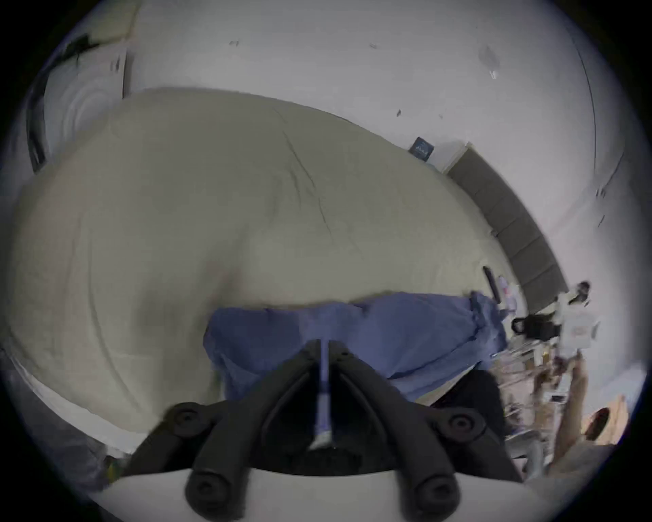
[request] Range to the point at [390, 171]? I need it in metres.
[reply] 0.57 metres
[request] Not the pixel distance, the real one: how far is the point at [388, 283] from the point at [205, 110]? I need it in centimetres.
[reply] 64 centimetres
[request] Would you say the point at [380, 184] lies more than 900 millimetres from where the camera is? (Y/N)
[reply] N
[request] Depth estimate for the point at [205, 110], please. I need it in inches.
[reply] 14 inches
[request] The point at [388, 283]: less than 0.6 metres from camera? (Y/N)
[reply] Y
